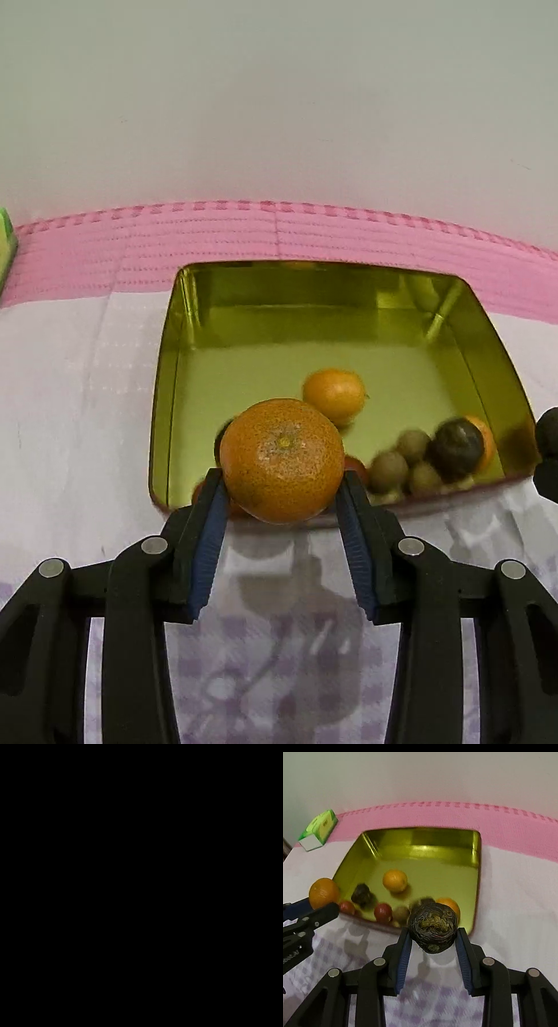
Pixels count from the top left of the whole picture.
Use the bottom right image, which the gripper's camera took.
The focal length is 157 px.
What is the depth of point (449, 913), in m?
0.12
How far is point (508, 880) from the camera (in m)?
0.24
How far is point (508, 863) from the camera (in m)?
0.25
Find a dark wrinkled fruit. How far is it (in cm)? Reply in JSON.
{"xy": [433, 927], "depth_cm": 10.8}
